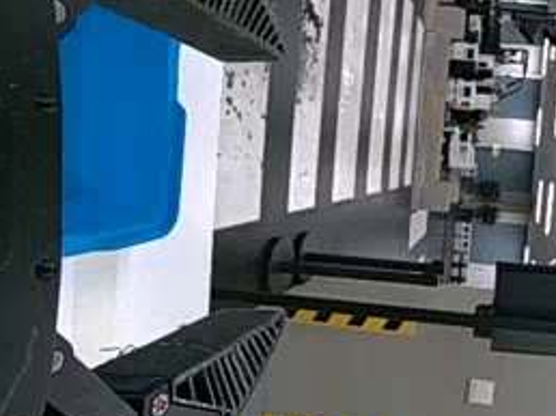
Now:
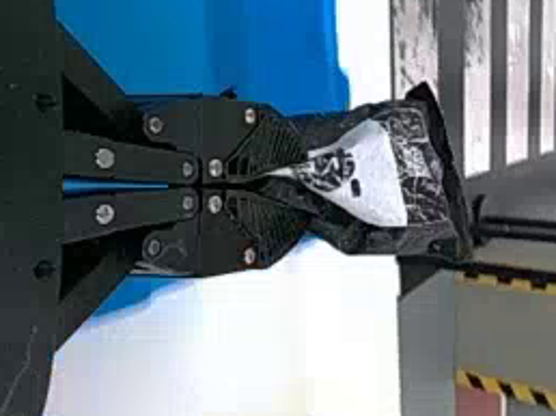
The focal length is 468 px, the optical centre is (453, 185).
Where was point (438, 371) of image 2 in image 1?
out of view
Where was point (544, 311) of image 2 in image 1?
[360, 346]
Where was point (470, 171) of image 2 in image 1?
[294, 206]
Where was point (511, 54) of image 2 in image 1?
[344, 97]
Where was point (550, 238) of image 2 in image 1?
[370, 274]
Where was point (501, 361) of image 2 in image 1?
[314, 401]
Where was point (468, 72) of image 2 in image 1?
[299, 108]
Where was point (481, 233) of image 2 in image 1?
[302, 271]
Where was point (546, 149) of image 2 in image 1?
[372, 190]
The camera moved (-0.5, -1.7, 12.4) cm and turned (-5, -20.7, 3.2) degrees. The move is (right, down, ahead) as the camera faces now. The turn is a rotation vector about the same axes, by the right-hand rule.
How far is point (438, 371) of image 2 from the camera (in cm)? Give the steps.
Match in image 1: out of view, so can't triangulate
Depth ≈ 249.0 cm
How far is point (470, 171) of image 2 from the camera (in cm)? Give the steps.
Match in image 1: (294, 206)
Lens distortion: small
Without the rotation = (294, 206) rotated by (5, 20.7, -3.2) degrees = (469, 168)
Disparity in y = 168 - 171 = -3 px, too small to triangulate
Depth ≈ 275.0 cm
